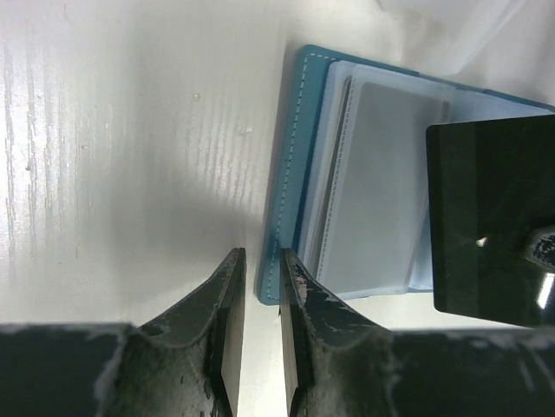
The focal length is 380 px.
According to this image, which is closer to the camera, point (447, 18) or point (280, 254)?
point (280, 254)

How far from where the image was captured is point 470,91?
6.88 inches

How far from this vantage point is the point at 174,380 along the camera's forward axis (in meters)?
0.04

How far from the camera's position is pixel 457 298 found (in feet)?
0.53

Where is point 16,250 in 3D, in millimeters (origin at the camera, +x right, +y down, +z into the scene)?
(-85, 14, 118)

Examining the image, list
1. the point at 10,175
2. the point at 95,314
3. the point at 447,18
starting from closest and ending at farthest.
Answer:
the point at 10,175 < the point at 95,314 < the point at 447,18

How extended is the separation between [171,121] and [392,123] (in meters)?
0.09

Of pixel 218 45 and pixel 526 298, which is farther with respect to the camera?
pixel 526 298

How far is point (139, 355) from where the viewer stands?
3.4 cm

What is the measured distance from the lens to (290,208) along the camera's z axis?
0.15 m

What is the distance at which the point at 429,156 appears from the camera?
161 mm

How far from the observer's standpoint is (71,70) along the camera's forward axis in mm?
111

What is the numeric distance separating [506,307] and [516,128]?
0.233 feet

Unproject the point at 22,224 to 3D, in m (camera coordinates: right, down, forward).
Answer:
(-0.082, 0.005, 0.117)

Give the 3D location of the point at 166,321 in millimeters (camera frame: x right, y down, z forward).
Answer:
(-23, 24, 78)

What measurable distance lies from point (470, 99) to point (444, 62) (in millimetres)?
22

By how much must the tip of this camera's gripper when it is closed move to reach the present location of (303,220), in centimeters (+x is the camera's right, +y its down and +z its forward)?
(1.7, -1.4, 0.3)

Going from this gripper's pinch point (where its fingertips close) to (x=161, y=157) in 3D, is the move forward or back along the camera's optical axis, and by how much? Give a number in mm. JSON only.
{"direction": "back", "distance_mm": 20}

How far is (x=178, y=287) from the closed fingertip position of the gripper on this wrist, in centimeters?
3.5

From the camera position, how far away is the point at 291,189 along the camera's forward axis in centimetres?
14.9

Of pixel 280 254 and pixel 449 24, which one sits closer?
pixel 280 254

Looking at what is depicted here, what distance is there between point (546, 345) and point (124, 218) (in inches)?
4.87

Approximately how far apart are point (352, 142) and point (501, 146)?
58 mm

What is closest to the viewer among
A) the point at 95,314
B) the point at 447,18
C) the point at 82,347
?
the point at 82,347

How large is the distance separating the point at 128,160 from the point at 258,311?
8.3 cm

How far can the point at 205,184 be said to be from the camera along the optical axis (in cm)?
13.8

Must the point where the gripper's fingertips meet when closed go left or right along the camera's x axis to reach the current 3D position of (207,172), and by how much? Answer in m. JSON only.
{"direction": "left", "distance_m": 0.019}
